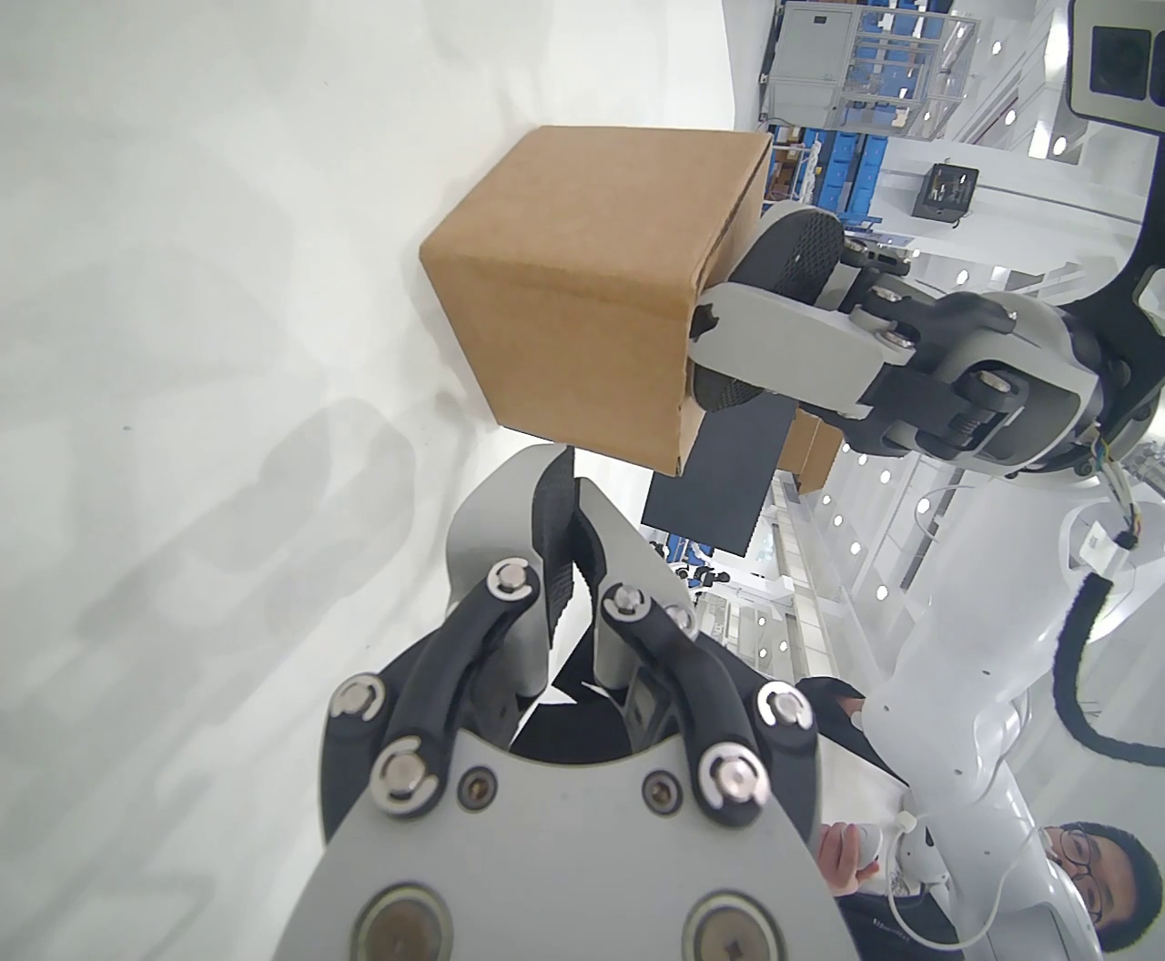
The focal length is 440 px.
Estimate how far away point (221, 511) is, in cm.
9.2
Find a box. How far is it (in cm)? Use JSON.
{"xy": [568, 271], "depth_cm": 10.7}
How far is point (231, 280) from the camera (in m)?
0.082
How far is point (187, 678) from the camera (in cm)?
9.3
